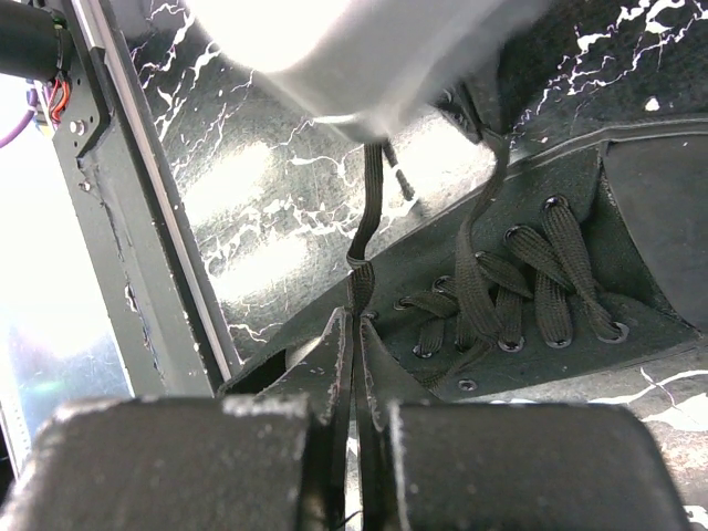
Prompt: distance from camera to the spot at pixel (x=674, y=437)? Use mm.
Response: 173 mm

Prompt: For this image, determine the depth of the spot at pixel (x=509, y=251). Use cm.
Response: 16.0 cm

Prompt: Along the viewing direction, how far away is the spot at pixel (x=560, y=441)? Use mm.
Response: 32 mm

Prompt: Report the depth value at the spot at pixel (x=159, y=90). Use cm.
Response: 34.3 cm

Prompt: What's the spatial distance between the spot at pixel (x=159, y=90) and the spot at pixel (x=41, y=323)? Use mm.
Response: 366 mm

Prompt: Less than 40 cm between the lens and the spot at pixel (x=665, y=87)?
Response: yep

